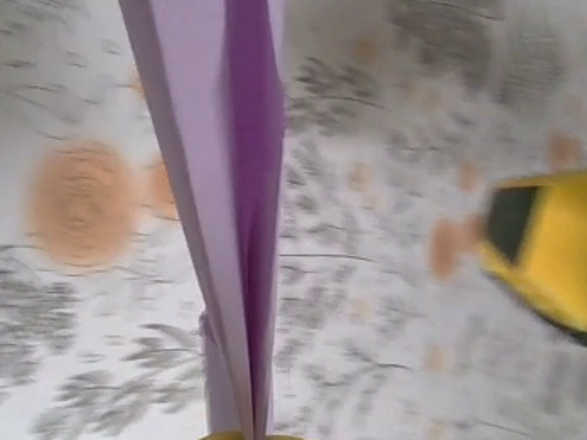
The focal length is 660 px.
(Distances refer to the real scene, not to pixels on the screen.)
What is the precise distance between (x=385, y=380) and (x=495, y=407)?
0.169m

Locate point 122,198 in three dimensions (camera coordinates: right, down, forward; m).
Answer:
(-0.059, -0.008, 0.221)

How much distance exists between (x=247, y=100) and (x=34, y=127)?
0.125 m

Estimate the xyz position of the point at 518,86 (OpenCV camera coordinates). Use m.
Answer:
(0.166, -0.099, 0.501)

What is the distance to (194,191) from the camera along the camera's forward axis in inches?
3.24

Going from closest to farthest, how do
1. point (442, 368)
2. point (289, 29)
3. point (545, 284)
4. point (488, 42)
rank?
1. point (545, 284)
2. point (289, 29)
3. point (442, 368)
4. point (488, 42)

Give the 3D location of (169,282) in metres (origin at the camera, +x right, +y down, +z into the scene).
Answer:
(-0.046, 0.023, 0.240)

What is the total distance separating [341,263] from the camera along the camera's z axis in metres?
0.327

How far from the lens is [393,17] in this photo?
0.357 metres

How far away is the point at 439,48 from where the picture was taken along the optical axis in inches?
15.70

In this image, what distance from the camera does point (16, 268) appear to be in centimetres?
19.1

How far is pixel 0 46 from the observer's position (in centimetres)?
18.4

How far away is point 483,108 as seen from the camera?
451 mm

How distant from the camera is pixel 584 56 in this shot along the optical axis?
24.62 inches

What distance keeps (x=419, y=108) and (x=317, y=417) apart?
0.182 m

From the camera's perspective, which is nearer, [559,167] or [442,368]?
[442,368]

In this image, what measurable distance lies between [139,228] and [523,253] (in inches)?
5.04

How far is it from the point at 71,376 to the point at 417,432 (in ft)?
0.827

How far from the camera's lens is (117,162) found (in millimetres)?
219

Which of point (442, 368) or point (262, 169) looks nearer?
point (262, 169)

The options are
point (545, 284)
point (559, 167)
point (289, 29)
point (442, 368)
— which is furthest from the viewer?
point (559, 167)

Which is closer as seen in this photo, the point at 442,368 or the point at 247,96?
the point at 247,96

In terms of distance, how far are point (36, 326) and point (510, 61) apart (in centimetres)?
39.9
